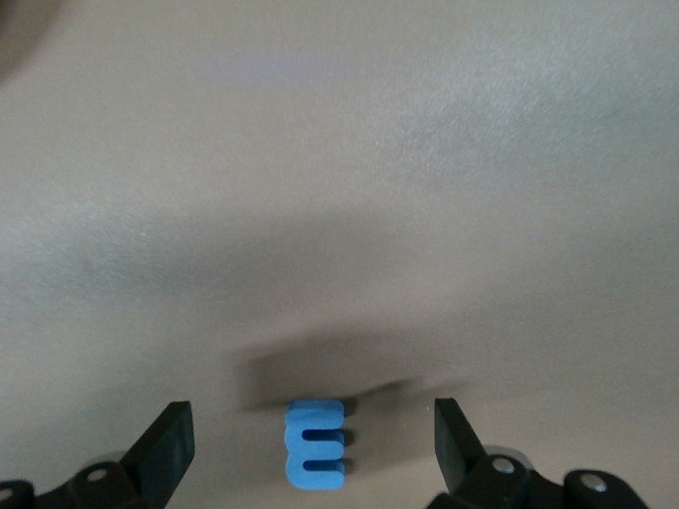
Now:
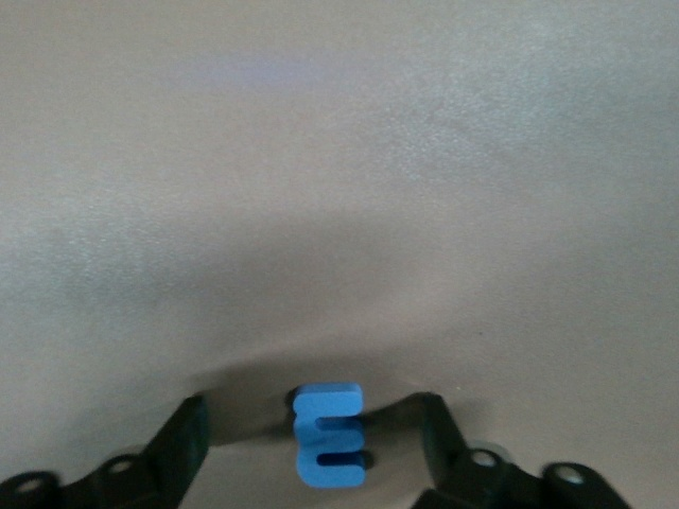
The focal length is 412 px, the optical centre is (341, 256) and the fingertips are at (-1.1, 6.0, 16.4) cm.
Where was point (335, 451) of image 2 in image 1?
[320, 458]
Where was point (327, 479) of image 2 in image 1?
[311, 482]
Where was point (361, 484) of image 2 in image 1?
[340, 486]
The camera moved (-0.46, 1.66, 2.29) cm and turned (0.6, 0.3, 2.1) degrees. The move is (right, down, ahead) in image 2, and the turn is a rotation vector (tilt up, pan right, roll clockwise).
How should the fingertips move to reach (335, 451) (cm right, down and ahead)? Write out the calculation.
In image 1: (320, 458)
Lens distortion: small, but there's too little parallax to triangulate reliably
Depth ≈ 14.4 cm
Right of the camera = (x - centre x) × depth / focal length = (335 - 341) × 14.4 / 412 = -0.2 cm
Down from the camera = (y - centre y) × depth / focal length = (451 - 256) × 14.4 / 412 = 6.8 cm
Offset = (right, down, depth) - fingertips = (-0.2, 6.8, 14.4) - (-1.1, 6.0, 16.4) = (0.9, 0.8, -2.0) cm
Would the fingertips close on that exact spot? yes
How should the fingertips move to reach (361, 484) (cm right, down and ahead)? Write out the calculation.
In image 1: (340, 486)
Lens distortion: small, but there's too little parallax to triangulate reliably
Depth ≈ 14.6 cm
Right of the camera = (x - centre x) × depth / focal length = (361 - 341) × 14.6 / 412 = 0.7 cm
Down from the camera = (y - centre y) × depth / focal length = (484 - 256) × 14.6 / 412 = 8.1 cm
Offset = (right, down, depth) - fingertips = (0.7, 8.1, 14.6) - (-1.1, 6.0, 16.4) = (1.8, 2.1, -1.8) cm
Would the fingertips close on that exact spot? no
